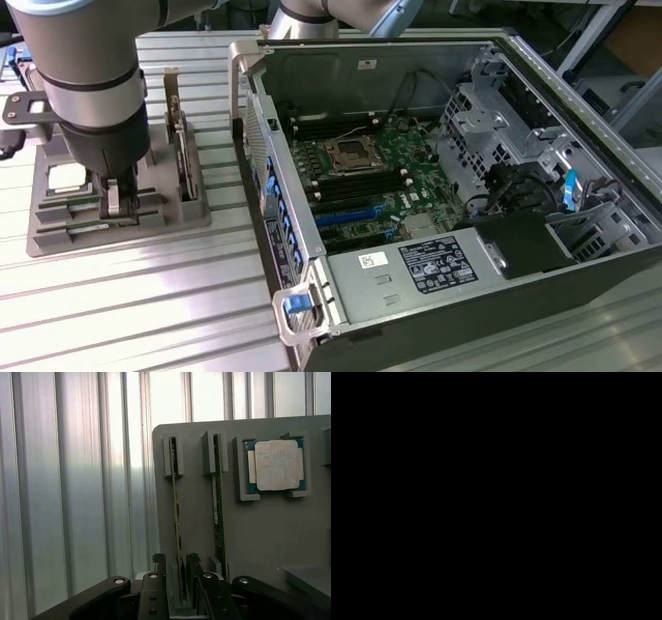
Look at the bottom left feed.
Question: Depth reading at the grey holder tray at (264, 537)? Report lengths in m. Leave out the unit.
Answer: 0.189

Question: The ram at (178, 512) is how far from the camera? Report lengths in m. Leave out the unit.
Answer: 0.180

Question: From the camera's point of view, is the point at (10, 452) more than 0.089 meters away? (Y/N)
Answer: Y.

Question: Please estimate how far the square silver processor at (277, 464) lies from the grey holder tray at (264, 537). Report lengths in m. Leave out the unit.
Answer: 0.068

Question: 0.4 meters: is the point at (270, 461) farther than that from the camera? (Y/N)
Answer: N.

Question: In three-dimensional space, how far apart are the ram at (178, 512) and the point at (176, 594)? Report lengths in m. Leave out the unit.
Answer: 0.069

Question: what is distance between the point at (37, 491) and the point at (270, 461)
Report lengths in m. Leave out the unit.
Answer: 0.214

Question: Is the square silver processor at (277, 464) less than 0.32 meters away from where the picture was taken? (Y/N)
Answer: Y.

